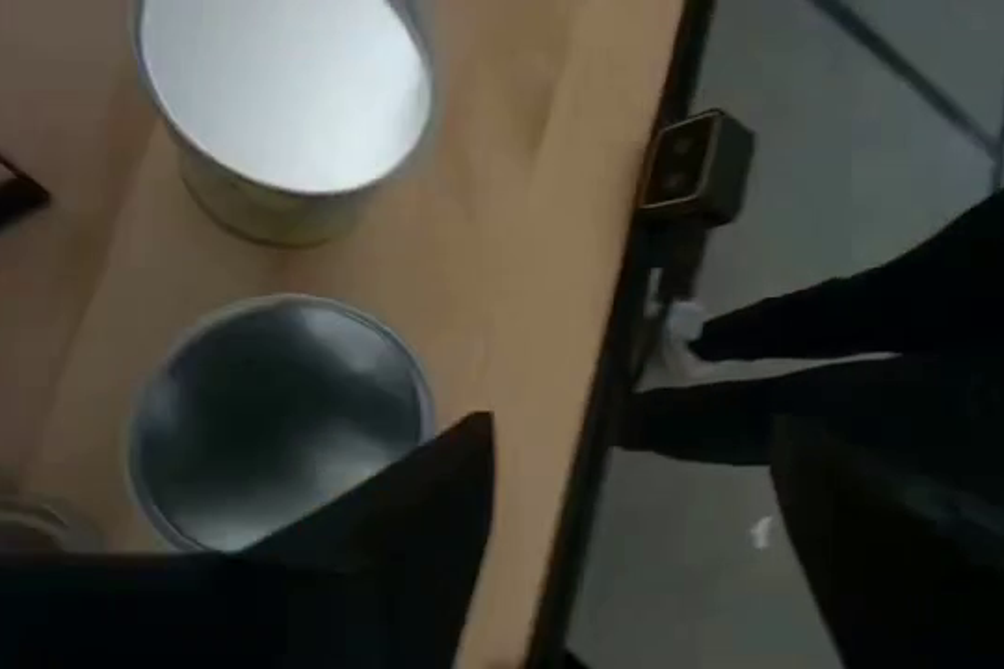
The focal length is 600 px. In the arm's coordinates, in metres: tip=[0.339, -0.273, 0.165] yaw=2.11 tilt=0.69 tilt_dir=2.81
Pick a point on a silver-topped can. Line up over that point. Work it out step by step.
Silver-topped can: at (268, 419)
Spot straight below the gripper: (399, 412)
Error right in the picture ≈ -0.056 m
Error up in the picture ≈ 0.004 m
Picture right, in the arm's axes = (cos(yaw), sin(yaw)) = (cos(2.11), sin(2.11)) = (-0.513, 0.858)
Picture up, in the arm's axes = (-sin(yaw), cos(yaw)) = (-0.858, -0.513)
Move = error right · picture right + error up · picture up = -0.056 · (-0.513, 0.858) + 0.004 · (-0.858, -0.513) = (0.025, -0.050) m
Goal = tip + move = (0.339, -0.273) + (0.025, -0.050) = (0.364, -0.323) m
Length of the move = √(0.025² + (-0.050)²) = 0.056 m
Already lined up (within 0.02 m)? 0.056 ≥ 0.02, so no
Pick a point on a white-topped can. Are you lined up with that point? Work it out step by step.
White-topped can: at (287, 84)
Spot straight below the gripper: (399, 412)
Error right in the picture ≈ -0.055 m
Error up in the picture ≈ 0.083 m
Picture right, in the arm's axes = (cos(yaw), sin(yaw)) = (cos(2.11), sin(2.11)) = (-0.513, 0.858)
Picture up, in the arm's axes = (-sin(yaw), cos(yaw)) = (-0.858, -0.513)
Move = error right · picture right + error up · picture up = -0.055 · (-0.513, 0.858) + 0.083 · (-0.858, -0.513) = (-0.043, -0.090) m
Goal = tip + move = (0.339, -0.273) + (-0.043, -0.090) = (0.296, -0.363) m
Length of the move = √((-0.043)² + (-0.090)²) = 0.100 m
Lined up (within 0.02 m)? 0.100 ≥ 0.02, so no
